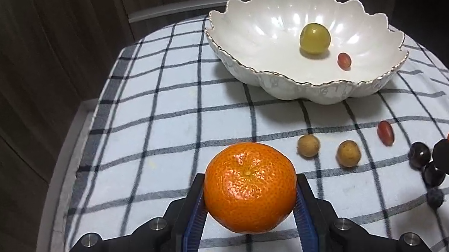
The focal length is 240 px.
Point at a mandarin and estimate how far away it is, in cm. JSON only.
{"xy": [250, 186], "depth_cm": 9.1}
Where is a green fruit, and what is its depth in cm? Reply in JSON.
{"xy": [315, 38], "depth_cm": 31.2}
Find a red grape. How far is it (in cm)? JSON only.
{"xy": [344, 60], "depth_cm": 30.9}
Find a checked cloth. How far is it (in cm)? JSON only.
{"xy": [159, 103], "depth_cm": 29.2}
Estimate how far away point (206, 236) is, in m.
0.180
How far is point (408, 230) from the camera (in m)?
0.165
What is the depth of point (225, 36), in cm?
33.2
